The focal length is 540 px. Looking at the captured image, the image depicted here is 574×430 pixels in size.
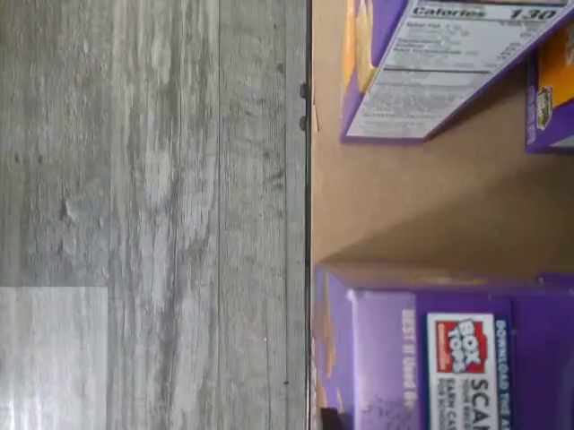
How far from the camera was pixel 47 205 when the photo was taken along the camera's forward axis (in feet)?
1.236

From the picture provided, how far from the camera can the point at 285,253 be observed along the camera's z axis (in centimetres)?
37.7

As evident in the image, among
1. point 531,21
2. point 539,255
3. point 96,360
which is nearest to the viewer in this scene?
point 531,21

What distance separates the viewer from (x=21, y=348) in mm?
372

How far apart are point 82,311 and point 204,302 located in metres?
0.083

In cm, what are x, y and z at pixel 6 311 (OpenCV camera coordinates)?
(-19.7, 5.9, 37.3)

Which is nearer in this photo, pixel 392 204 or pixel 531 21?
pixel 531 21

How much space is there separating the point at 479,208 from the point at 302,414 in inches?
7.17

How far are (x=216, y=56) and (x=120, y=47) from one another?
6.7 cm

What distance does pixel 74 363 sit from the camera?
0.372 meters

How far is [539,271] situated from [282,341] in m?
0.170

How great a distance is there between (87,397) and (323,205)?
21.2cm

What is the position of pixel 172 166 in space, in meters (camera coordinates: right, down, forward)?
(-0.086, -0.041, 0.379)

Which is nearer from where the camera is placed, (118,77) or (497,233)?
(497,233)

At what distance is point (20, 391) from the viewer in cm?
37.1

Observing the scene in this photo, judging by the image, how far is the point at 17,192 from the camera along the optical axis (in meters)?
0.377

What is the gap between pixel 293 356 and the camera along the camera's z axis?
0.374 meters

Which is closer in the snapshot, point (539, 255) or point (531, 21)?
point (531, 21)

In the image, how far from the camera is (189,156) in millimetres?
380

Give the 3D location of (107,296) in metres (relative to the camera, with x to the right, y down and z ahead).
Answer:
(-0.129, 0.049, 0.374)

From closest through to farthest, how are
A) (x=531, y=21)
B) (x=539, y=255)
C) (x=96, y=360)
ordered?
(x=531, y=21), (x=539, y=255), (x=96, y=360)

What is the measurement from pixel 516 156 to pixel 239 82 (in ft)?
0.626

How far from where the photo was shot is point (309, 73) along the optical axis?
320mm
